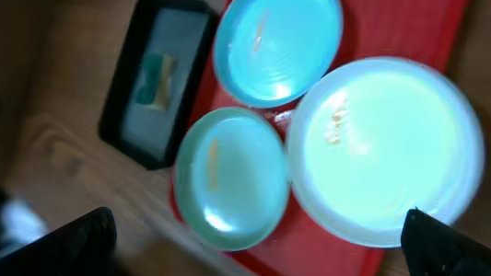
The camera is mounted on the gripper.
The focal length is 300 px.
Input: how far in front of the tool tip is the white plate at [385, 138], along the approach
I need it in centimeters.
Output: 20 cm
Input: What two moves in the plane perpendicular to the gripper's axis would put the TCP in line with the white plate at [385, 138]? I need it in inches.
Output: Right 5 in; down 3 in
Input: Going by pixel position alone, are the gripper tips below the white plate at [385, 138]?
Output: Yes
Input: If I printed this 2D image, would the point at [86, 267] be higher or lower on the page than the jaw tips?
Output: Lower
